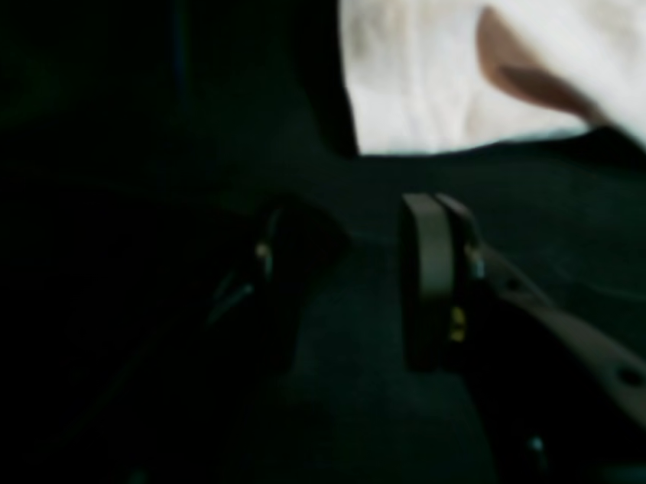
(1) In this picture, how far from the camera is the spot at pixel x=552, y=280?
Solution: 136mm
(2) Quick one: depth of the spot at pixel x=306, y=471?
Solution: 140mm
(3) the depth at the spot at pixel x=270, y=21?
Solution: 160mm
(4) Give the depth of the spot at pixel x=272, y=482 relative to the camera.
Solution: 141mm
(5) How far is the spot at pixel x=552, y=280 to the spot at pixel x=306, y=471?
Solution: 106mm
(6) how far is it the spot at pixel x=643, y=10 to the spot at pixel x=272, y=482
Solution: 204mm
